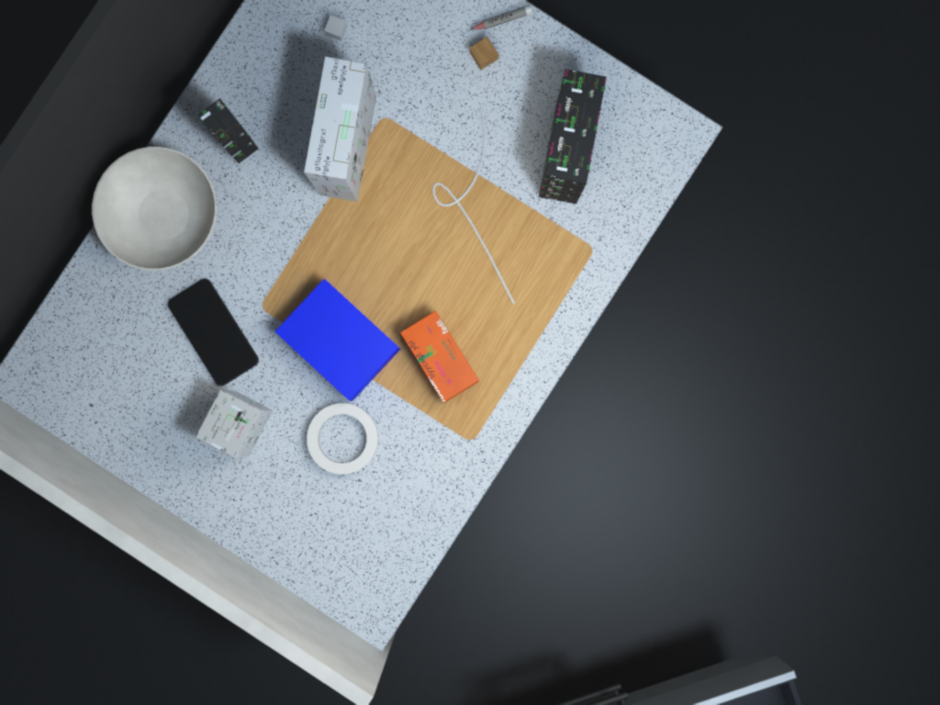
Q1. distance from camera to the box at x=572, y=136?
(A) 4.09 meters (B) 0.92 meters (C) 1.94 meters
A1. C

Q2. How much distance separates the camera from the point at x=159, y=508?
(A) 6.84 meters (B) 2.08 meters (C) 3.77 meters
A2. B

Q3. Does the point at x=154, y=655 lie farther from the camera than the block at x=336, y=27?
(A) No (B) Yes
A3. B

Q4. Work out how far the point at x=543, y=633 is from the camera's viewpoint.
(A) 2.75 meters (B) 1.83 meters
A4. A

Q5. How far does the camera sit from the point at x=436, y=349?
(A) 1.14 meters (B) 2.04 meters
A5. B

